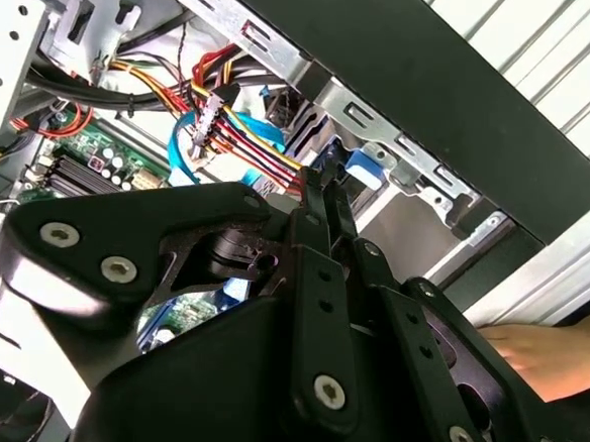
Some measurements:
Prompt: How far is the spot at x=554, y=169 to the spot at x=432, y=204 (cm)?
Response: 4.9 cm

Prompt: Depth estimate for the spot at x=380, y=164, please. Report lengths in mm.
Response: 175 mm

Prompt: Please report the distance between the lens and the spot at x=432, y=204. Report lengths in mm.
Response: 185 mm

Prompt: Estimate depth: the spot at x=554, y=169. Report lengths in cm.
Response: 16.0 cm

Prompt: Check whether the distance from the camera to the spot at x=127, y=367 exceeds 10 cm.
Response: no

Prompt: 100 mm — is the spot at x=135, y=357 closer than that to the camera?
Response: yes

